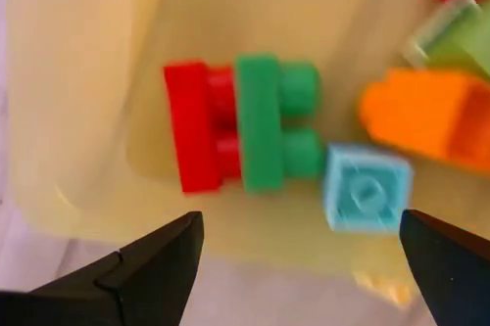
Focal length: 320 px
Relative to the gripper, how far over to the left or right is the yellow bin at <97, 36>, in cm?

Something like 11.3 centimetres left.

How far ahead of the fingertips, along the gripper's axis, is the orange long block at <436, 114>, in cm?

2.4 centimetres from the fingertips.

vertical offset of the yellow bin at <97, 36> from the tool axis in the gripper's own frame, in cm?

Move 6.4 centimetres up.

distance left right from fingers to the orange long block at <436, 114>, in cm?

About 5.2 centimetres right.

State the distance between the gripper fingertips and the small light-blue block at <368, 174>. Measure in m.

0.047 metres from the fingertips.

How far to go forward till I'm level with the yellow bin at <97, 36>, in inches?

Around 3.9 inches to go.

